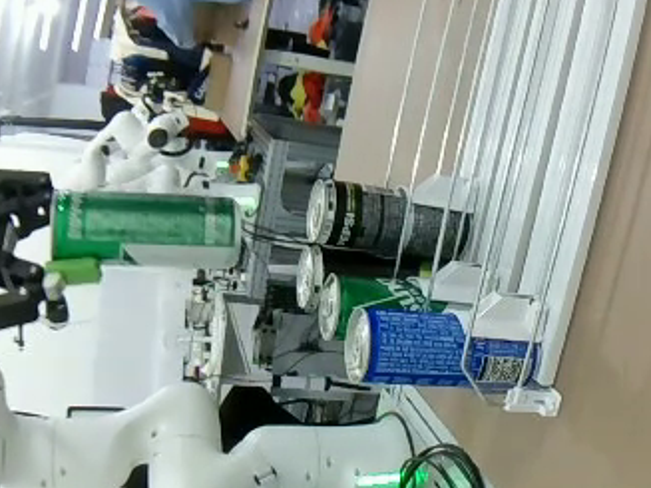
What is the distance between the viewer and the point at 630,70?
1.475 feet

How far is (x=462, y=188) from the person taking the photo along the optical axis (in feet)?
2.085

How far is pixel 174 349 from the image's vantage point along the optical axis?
278.3 centimetres

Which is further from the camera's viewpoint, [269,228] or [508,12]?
[269,228]

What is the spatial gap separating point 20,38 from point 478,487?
541.3 cm

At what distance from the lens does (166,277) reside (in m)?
2.929

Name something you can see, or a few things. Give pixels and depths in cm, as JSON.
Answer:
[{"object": "rack", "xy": [562, 84], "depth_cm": 52.5}]

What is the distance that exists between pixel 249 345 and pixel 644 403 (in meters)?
3.394

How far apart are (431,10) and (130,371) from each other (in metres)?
2.192

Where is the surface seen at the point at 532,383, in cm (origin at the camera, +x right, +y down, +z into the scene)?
(15.0, 10.0, 50.3)

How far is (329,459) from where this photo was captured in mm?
1033

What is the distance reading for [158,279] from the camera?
2.874 m

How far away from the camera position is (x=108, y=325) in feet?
9.045

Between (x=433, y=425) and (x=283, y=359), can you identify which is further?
(x=283, y=359)

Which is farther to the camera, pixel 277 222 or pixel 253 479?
pixel 277 222

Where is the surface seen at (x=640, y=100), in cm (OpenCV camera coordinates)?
(20.2, -9.9, 43.7)

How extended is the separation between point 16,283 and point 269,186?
2.184 metres

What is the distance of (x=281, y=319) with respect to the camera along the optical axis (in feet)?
12.450
